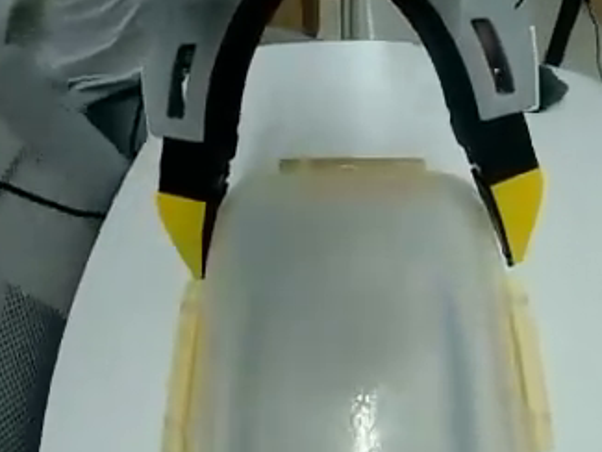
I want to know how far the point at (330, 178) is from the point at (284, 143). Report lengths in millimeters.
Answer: I'd say 119 mm.
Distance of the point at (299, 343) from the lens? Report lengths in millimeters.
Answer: Its depth is about 155 mm.
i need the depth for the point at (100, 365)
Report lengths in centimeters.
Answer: Somewhere near 19.6 cm.
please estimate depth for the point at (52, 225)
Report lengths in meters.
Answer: Looks like 0.253 m.
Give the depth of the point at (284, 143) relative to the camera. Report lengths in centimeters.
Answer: 29.9 cm from the camera.
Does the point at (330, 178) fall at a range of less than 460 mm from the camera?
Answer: yes
